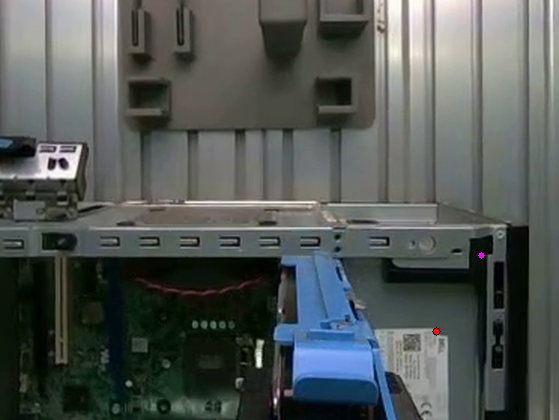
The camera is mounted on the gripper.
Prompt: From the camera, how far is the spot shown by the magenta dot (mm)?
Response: Approximately 334 mm.

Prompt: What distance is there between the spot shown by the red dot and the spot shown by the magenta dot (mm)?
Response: Looks like 52 mm.

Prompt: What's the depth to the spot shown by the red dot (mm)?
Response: Somewhere near 346 mm.

